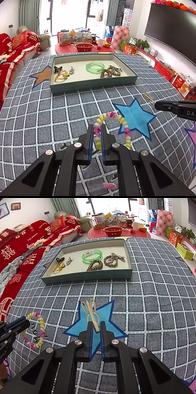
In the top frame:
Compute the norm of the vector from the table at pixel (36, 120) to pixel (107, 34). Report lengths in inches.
134.5 in

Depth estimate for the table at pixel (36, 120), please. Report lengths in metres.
0.182 m

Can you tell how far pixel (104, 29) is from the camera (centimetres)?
269.8 cm

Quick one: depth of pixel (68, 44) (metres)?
1.028 m

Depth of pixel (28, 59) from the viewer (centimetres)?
122.0 cm

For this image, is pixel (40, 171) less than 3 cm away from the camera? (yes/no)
no

